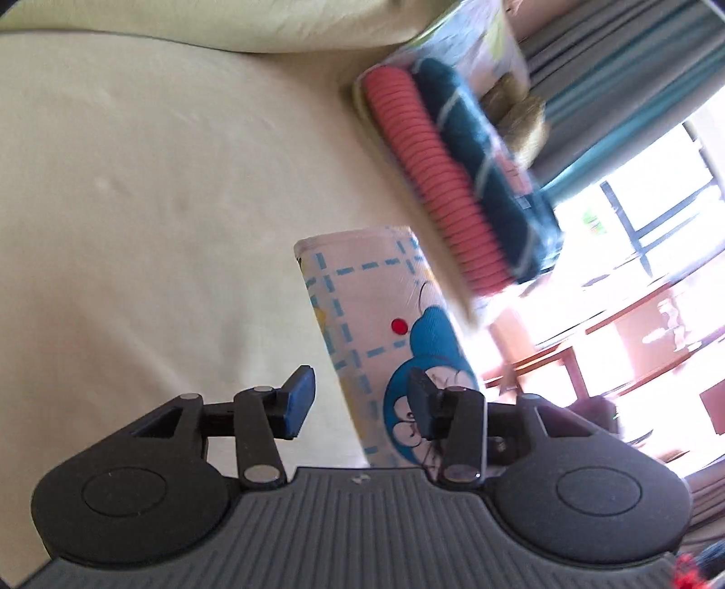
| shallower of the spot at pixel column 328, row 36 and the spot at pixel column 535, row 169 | The spot at pixel column 328, row 36 |
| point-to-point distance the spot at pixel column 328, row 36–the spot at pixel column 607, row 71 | 1.425 m |
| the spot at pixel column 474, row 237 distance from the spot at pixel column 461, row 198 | 0.069 m |
